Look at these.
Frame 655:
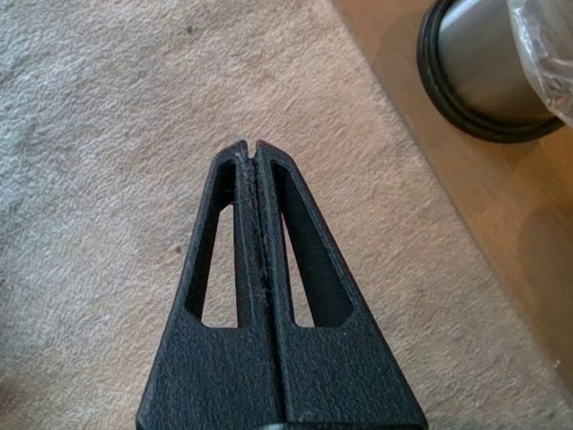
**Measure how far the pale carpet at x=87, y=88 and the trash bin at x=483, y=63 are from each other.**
0.479 m or so.

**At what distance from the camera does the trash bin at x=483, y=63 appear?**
0.665 m, roughly.

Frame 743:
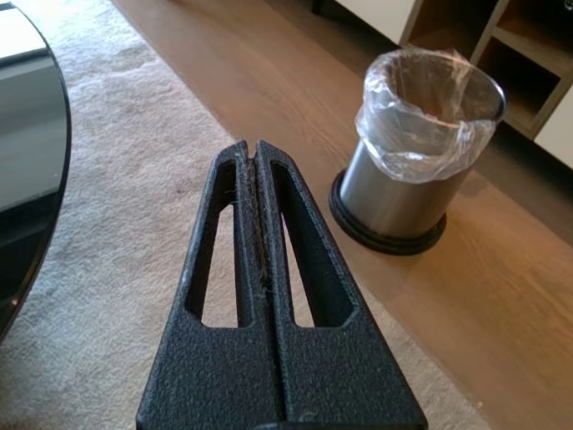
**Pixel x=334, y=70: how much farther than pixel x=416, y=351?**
The gap is 0.501 m.

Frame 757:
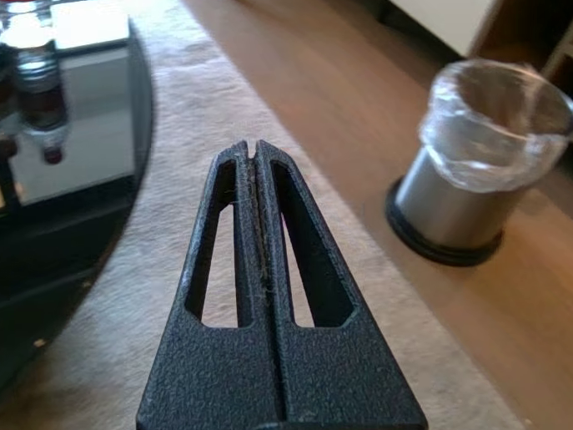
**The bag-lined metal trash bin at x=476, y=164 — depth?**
The depth is 0.868 m.

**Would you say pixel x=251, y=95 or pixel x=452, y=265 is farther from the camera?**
My answer is pixel x=251, y=95.

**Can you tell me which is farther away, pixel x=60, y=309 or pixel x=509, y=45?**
I'd go with pixel x=509, y=45.

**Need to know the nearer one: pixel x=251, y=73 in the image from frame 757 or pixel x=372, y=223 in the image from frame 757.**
Pixel x=372, y=223 in the image from frame 757, by the look of it.

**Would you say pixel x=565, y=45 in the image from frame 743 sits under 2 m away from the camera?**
yes

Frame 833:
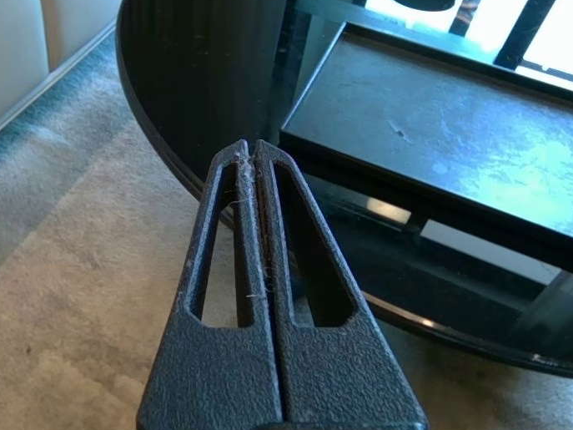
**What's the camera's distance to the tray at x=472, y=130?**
Roughly 0.613 m.

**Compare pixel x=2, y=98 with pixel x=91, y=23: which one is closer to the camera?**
Pixel x=2, y=98 is nearer the lens.

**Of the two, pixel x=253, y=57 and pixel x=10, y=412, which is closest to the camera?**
pixel x=253, y=57

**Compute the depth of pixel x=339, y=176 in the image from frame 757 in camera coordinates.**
1.185 m from the camera.

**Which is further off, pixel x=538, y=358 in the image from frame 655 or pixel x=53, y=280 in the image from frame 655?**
Pixel x=538, y=358 in the image from frame 655, it's more distant.

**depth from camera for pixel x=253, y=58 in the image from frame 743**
It's about 1.419 m away.

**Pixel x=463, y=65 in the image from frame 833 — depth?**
It's roughly 0.689 m from the lens.

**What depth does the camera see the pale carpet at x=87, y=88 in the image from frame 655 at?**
Around 0.663 m.

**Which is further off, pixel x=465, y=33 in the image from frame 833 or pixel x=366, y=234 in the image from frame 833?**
Pixel x=465, y=33 in the image from frame 833 is deeper.

